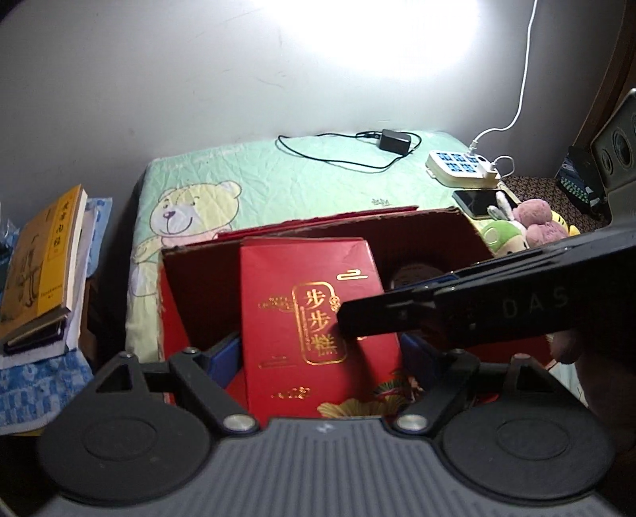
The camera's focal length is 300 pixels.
what is the distance from camera to the surface at 553,102 minus the distance to the surface at 138,75
Give it in cm. 38.4 centimetres.
How far into the scene is the surface at 208,163, counting from the camera, in cm? 49.6 centimetres.
Depth estimate for the surface at 468,236, please. Give it in cm. 28.1 centimetres.
Can you tell how far the surface at 307,161 is from the camera, in cm? 53.1 centimetres.
farther from camera: the surface at 133,81 or the surface at 135,369? The surface at 133,81.
